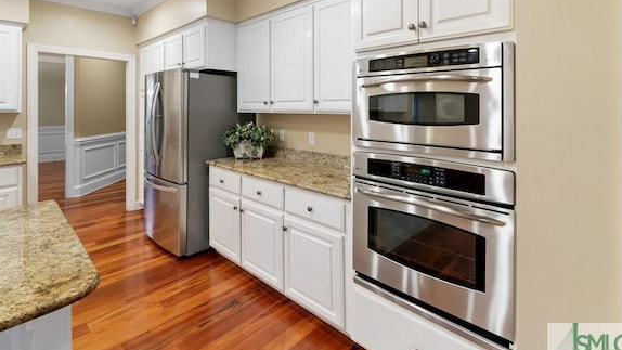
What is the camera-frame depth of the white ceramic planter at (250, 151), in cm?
311.5
